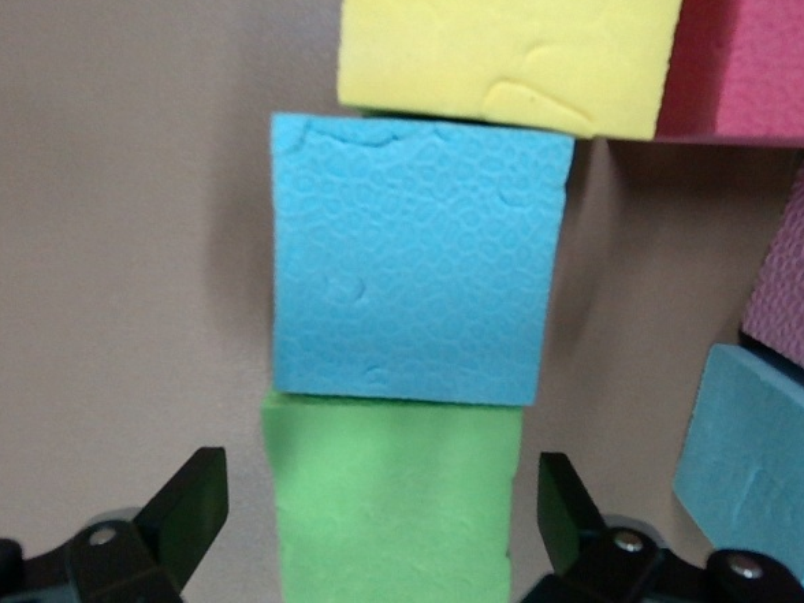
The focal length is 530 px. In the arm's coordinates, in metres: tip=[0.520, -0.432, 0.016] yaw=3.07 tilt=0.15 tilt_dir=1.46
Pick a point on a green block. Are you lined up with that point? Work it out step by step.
Green block: at (386, 507)
Going straight down, the gripper lands at: (384, 481)
Error right in the image ≈ 0.004 m
Error up in the image ≈ 0.016 m, after correcting for the viewing angle (in raw pixels, the point is below the landing spot)
Image right, in the arm's axes = (cos(yaw), sin(yaw)) = (cos(3.07), sin(3.07)) = (-0.997, 0.072)
Image up, in the arm's axes = (-sin(yaw), cos(yaw)) = (-0.072, -0.997)
Move = error right × image right + error up × image up = 0.004 × (-0.997, 0.072) + 0.016 × (-0.072, -0.997) = (-0.005, -0.016) m
Target = tip + move = (0.520, -0.432) + (-0.005, -0.016) = (0.515, -0.448) m
Length of the move = √((-0.005)² + (-0.016)²) = 0.017 m
Lined up (within 0.02 m)? 0.017 < 0.02, so yes
